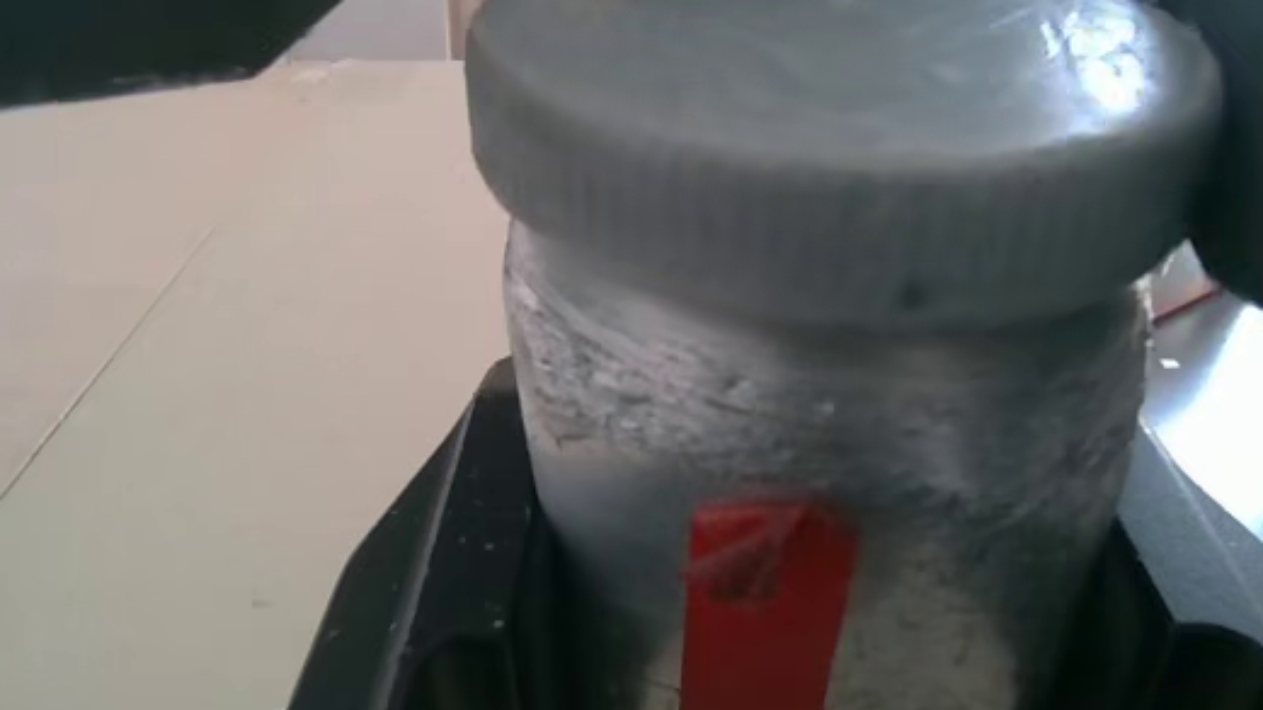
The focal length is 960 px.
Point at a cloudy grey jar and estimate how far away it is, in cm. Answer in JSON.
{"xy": [842, 192], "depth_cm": 5.1}
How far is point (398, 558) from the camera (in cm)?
6.4
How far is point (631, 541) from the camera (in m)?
0.061
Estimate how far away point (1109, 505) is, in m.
0.063
